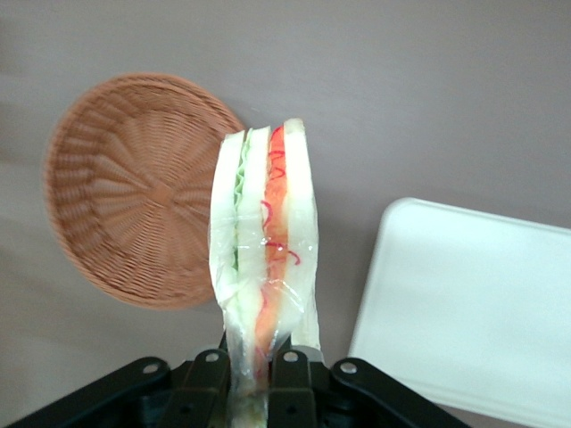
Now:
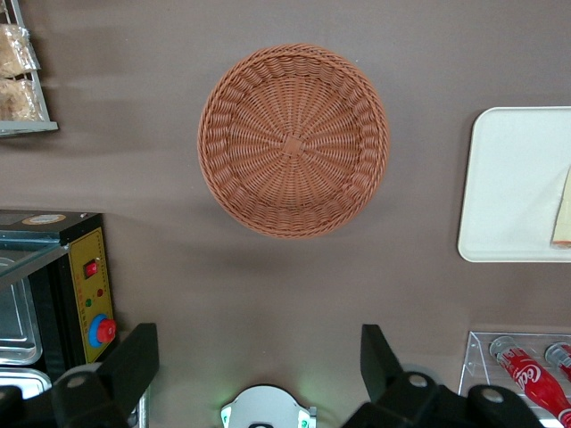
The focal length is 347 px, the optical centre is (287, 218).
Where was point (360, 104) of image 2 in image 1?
hidden
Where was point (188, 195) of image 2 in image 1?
[45, 225]
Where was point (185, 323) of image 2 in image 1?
[19, 374]
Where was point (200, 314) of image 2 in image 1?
[38, 367]
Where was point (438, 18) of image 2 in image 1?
[357, 77]
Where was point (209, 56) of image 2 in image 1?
[88, 72]
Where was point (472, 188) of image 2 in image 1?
[377, 290]
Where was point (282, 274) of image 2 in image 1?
[138, 341]
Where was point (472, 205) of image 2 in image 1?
[375, 310]
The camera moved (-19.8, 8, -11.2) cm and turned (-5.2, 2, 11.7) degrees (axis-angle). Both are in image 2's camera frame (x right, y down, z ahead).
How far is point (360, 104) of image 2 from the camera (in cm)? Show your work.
Same point in image 1: hidden, so can't triangulate
Depth ≈ 52.5 cm
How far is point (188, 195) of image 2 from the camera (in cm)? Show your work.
Same point in image 1: (45, 225)
Lens distortion: small
Without the rotation = (45, 225) rotated by (5.2, -2, -11.7) degrees = (31, 245)
Parallax in x = 31 − 188 = -157 px
Pixels from centre = 31 − 287 = -256 px
Depth = (focal length × move right − pixels from centre × move ahead) ÷ parallax = (347 × (-19.8) − (-256) × (-11.2)) ÷ (-157) = (-6870.6 − 2867.2) ÷ (-157) = -9737.8 ÷ (-157) = 62.0 cm
